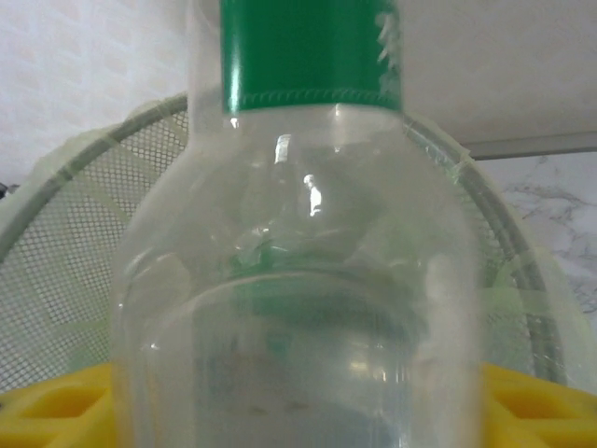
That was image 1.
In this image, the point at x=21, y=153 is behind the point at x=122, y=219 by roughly 35.0 centimetres.
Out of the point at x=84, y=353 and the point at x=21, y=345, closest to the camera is the point at x=21, y=345.
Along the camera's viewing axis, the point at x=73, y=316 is 23.0 centimetres out.
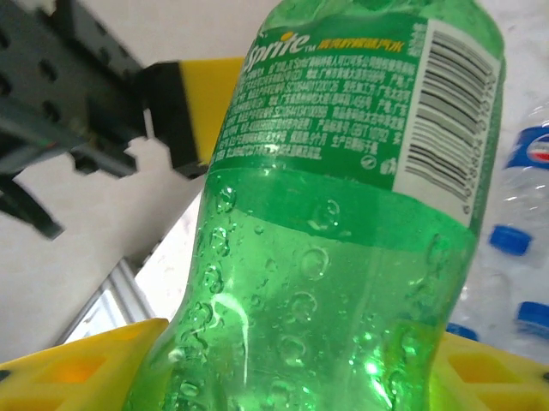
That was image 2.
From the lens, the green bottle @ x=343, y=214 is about 6.3 centimetres away.
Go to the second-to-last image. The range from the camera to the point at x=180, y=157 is 22.3 centimetres.
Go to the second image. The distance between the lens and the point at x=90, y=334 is 61.3 centimetres.
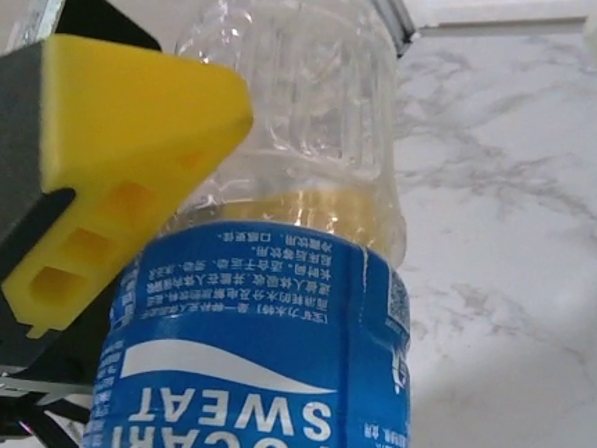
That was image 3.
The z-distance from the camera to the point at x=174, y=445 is 7.9 centimetres.
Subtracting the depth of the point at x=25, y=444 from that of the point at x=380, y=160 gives -53.1 centimetres.
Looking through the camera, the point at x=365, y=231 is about 11.3 centimetres away.
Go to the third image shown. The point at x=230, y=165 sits 11.0 centimetres from the camera.
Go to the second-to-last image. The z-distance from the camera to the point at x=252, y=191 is 6.9 centimetres.
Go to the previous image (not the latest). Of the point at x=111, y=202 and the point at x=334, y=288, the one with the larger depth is the point at x=111, y=202.
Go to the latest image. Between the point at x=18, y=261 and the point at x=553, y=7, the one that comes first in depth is the point at x=18, y=261.
